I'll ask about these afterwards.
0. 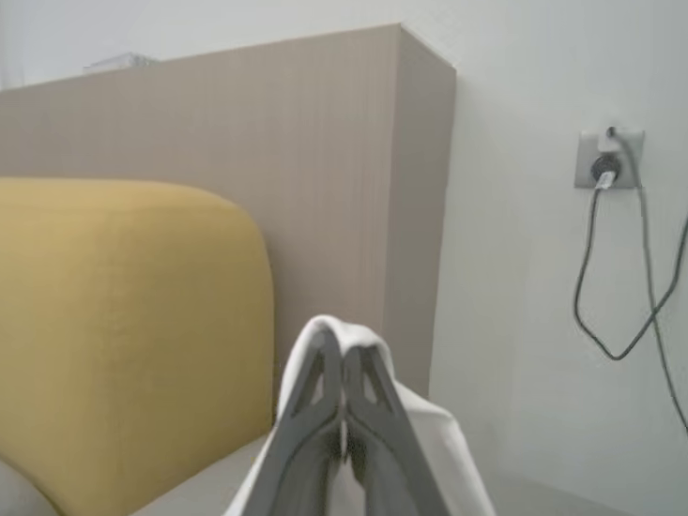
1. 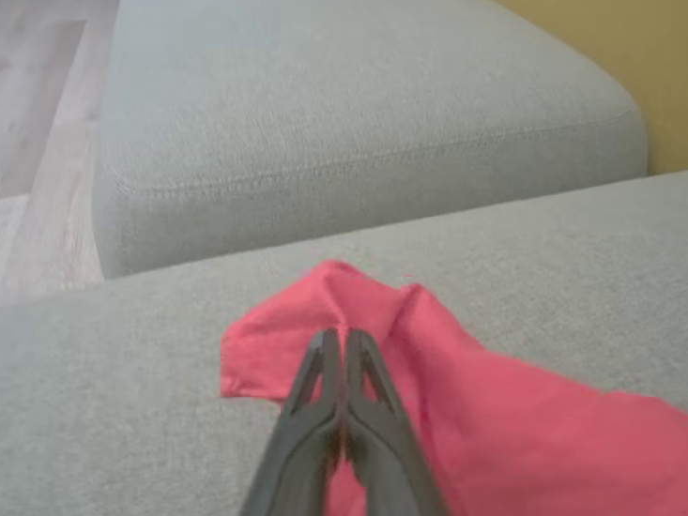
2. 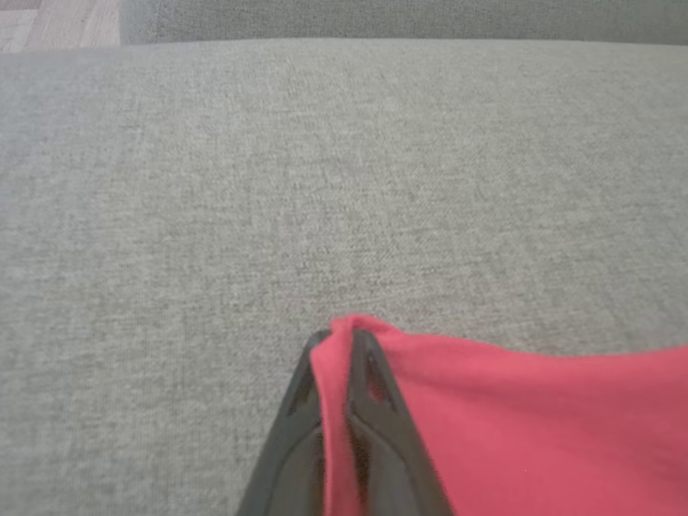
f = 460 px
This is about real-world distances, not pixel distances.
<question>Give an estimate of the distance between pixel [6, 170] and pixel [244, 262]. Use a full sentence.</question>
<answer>The direct distance between pixel [6, 170] and pixel [244, 262] works out to 7.6 cm.</answer>
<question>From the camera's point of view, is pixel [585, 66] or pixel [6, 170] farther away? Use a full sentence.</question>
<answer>For pixel [6, 170] versus pixel [585, 66], the deeper object is pixel [585, 66].</answer>
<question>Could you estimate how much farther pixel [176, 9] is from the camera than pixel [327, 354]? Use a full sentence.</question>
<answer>With pixel [327, 354] set to zero depth, pixel [176, 9] sits at 22.7 cm.</answer>
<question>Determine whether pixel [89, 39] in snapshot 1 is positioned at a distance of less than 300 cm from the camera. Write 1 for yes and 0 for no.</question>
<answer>1</answer>
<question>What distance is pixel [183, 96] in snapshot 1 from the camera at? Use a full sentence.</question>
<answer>Pixel [183, 96] in snapshot 1 sits 43.7 cm from the camera.</answer>
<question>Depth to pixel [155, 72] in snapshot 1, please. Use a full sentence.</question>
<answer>The picture puts pixel [155, 72] in snapshot 1 at a depth of 48.8 cm.</answer>
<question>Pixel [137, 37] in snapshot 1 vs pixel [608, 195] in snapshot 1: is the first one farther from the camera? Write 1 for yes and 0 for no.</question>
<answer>1</answer>
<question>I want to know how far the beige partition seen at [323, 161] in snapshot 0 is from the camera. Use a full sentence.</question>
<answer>Measured from the camera, the beige partition seen at [323, 161] in snapshot 0 is 69.5 cm away.</answer>
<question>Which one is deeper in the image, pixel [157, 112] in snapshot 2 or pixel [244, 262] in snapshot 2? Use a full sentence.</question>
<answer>From the camera's viewpoint, the farther of pixel [244, 262] in snapshot 2 and pixel [157, 112] in snapshot 2 is pixel [157, 112] in snapshot 2.</answer>
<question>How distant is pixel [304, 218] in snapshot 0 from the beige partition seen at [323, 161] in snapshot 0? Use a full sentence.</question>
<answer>The straight-line distance between the beige partition seen at [323, 161] in snapshot 0 and pixel [304, 218] in snapshot 0 is 8.9 cm.</answer>
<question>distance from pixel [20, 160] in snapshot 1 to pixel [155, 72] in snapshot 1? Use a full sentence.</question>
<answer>The estimated distance from pixel [155, 72] in snapshot 1 to pixel [20, 160] in snapshot 1 is 79.8 cm.</answer>
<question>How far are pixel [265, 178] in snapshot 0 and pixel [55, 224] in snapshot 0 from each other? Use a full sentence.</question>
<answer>The straight-line distance between pixel [265, 178] in snapshot 0 and pixel [55, 224] in snapshot 0 is 30.5 cm.</answer>
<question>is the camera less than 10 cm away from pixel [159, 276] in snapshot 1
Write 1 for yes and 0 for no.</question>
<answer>0</answer>
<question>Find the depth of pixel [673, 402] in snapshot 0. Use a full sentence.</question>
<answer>From the lens, pixel [673, 402] in snapshot 0 is about 70.3 cm away.</answer>
